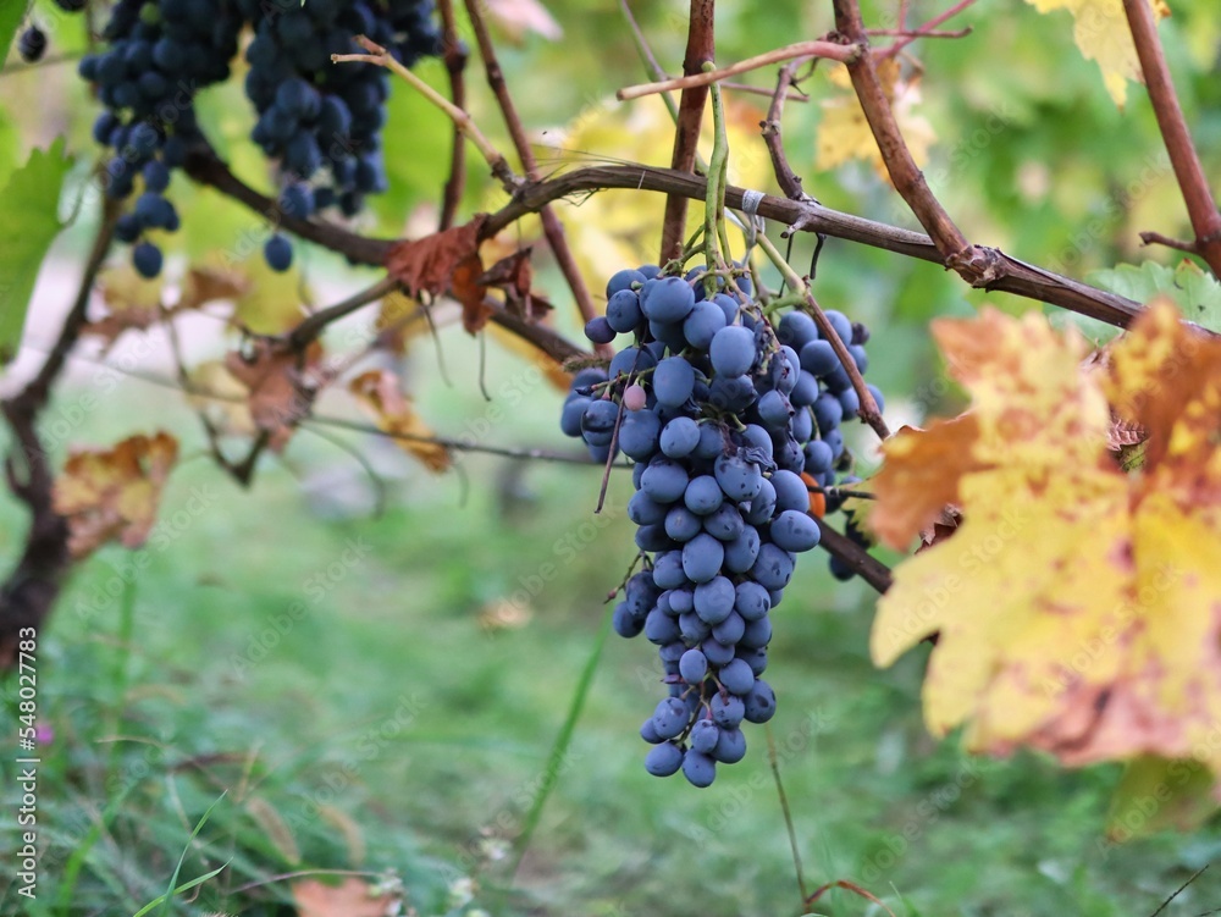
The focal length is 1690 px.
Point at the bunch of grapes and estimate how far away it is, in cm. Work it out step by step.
Pixel: (711, 489)
Edges: (707, 272), (707, 785)
Span in the image = 785 − 272 = 513 px
Physical span ≈ 18.1 cm
Depth = focal length × physical span / span in the image = 1690 × 18.1 / 513 = 59.6 cm
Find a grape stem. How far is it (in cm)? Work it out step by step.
Pixel: (747, 65)
Edges: (615, 94), (857, 45)
Span in the image = √((857 − 615)² + (94 − 45)²) = 247 px
Physical span ≈ 8.7 cm
Depth = focal length × physical span / span in the image = 1690 × 8.7 / 247 = 59.5 cm
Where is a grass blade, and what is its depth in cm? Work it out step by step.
Pixel: (561, 743)
Edges: (512, 874), (609, 611)
Span in the image = √((609 − 512)² + (874 − 611)²) = 280 px
Physical span ≈ 13.2 cm
Depth = focal length × physical span / span in the image = 1690 × 13.2 / 280 = 79.7 cm
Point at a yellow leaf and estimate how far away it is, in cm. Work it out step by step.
Pixel: (114, 491)
Edges: (68, 536), (171, 436)
Span in the image = √((171 − 68)² + (536 − 436)²) = 144 px
Physical span ≈ 7.2 cm
Depth = focal length × physical span / span in the image = 1690 × 7.2 / 144 = 84.5 cm
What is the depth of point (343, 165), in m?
0.803
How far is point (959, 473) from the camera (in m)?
0.525
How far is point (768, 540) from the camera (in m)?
0.607
